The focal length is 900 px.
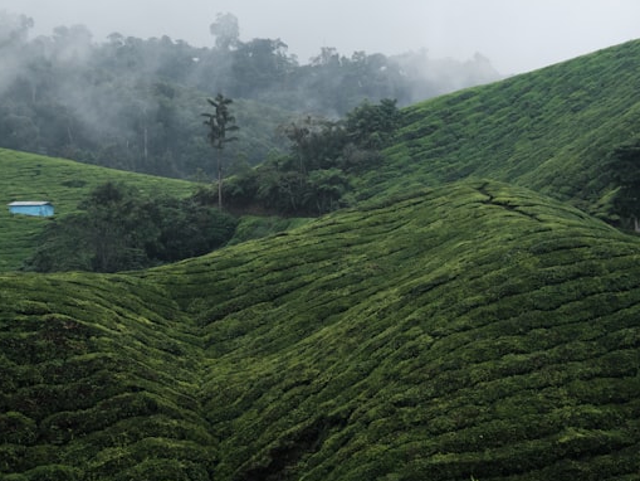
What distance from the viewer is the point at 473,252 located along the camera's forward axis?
50.9 meters

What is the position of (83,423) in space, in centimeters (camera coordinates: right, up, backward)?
(-1017, -788, -3834)

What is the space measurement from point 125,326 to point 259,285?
39.4ft

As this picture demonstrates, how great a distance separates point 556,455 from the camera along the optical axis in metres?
32.5

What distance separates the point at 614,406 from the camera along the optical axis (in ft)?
115

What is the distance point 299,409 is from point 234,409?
4211 millimetres

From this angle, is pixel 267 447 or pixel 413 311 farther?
pixel 413 311

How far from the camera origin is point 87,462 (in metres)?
36.2

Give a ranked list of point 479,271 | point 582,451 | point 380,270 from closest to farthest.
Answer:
point 582,451, point 479,271, point 380,270

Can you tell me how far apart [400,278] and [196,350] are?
12552 millimetres

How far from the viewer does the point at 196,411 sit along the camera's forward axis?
4319 cm

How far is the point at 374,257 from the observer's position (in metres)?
59.2

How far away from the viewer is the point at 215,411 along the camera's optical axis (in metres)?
43.3

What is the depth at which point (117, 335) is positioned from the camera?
155 feet

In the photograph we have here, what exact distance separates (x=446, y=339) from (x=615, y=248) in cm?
1121

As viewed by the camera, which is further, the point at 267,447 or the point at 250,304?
the point at 250,304

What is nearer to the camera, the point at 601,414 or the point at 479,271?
the point at 601,414

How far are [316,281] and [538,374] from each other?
22.3m

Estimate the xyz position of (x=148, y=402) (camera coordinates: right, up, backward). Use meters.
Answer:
(-7.83, -7.40, -40.96)

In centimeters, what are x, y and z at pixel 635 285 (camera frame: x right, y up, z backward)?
(1447, -205, -4258)

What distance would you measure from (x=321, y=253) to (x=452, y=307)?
64.6ft

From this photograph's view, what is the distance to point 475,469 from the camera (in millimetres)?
32249

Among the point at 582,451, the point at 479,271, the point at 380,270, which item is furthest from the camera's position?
the point at 380,270
